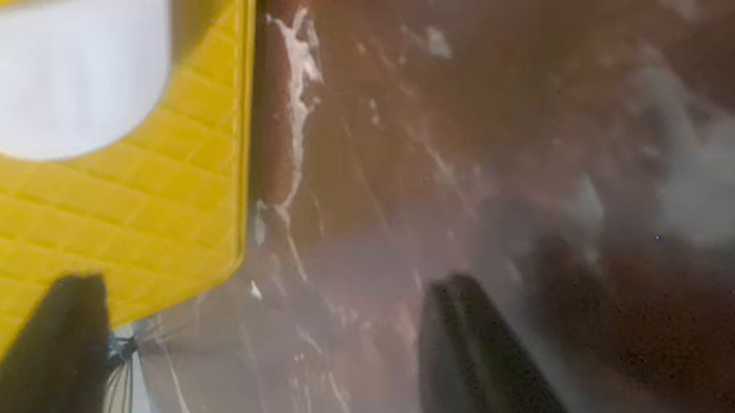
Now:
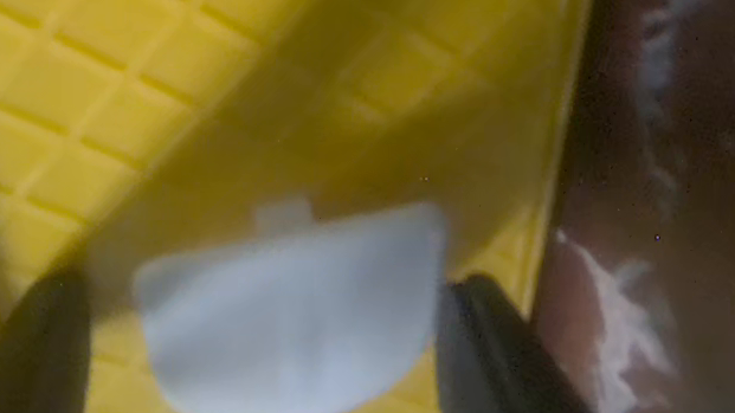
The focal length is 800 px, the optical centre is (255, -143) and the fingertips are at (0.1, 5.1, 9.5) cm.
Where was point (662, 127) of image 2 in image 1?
out of view
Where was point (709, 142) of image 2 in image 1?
out of view
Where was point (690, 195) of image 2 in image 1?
out of view
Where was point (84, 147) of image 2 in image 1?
out of view
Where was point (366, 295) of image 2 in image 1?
[116, 39]
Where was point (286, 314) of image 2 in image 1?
[59, 58]
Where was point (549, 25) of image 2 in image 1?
out of view
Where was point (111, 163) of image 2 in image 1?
out of view
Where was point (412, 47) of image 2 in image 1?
out of view
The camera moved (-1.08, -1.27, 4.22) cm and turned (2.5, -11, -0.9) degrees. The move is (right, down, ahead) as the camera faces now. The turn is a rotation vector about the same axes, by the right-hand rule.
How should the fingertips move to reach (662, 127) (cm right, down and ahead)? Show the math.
Same point in image 1: out of view, so can't triangulate
Estimated depth ≈ 8.6 cm
Right of the camera ≈ 4.4 cm
Down from the camera ≈ 2.7 cm
Offset = (right, down, depth) - fingertips = (4.4, 2.7, 8.6) - (0.1, 5.1, 9.5) = (4.3, -2.4, -0.9) cm
Between the fingers? no
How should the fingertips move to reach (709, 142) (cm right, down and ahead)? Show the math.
Same point in image 1: out of view, so can't triangulate
Estimated depth ≈ 7.9 cm
Right of the camera ≈ 4.5 cm
Down from the camera ≈ 2.6 cm
Offset = (right, down, depth) - fingertips = (4.5, 2.6, 7.9) - (0.1, 5.1, 9.5) = (4.4, -2.5, -1.6) cm
Between the fingers? no
